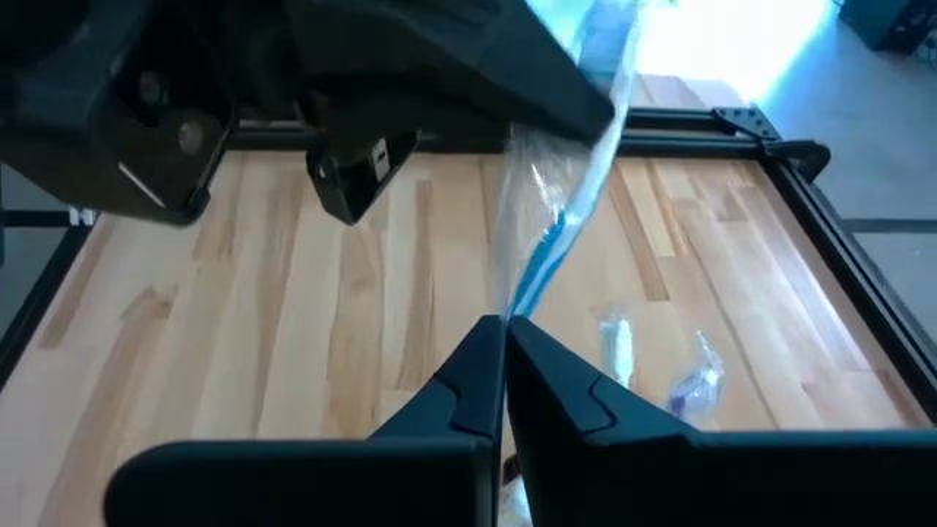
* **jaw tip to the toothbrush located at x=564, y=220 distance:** 0.037 m
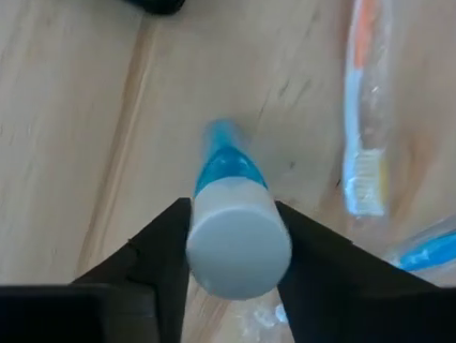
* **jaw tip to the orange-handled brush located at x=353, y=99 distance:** 0.080 m
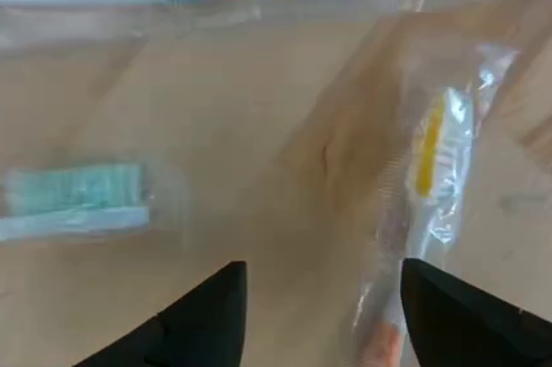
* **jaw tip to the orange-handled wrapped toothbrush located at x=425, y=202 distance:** 0.034 m
